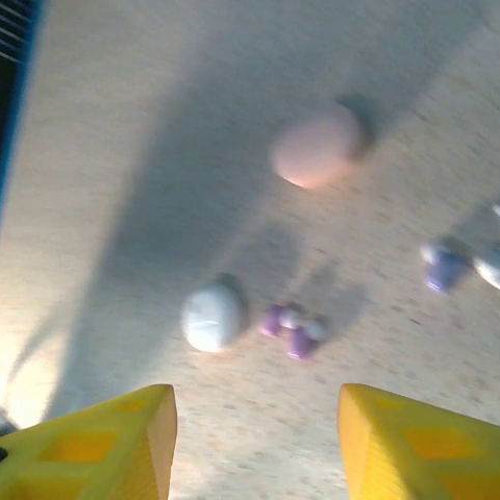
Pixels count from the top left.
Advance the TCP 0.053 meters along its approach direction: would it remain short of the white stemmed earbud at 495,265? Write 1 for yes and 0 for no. 1
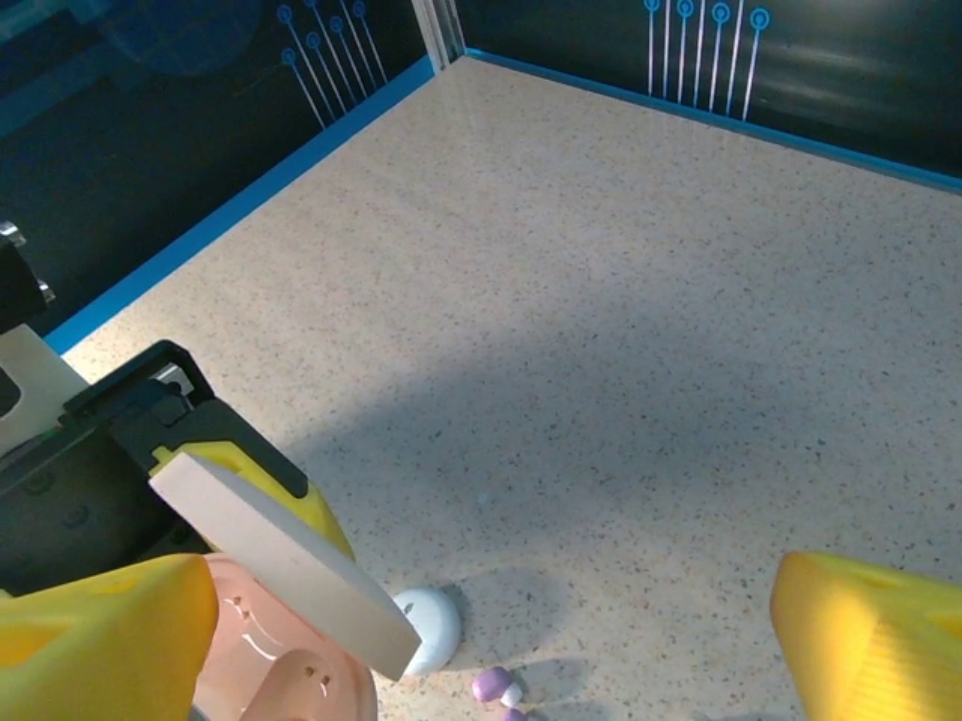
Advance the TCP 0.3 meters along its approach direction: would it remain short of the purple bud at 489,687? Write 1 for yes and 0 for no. 0
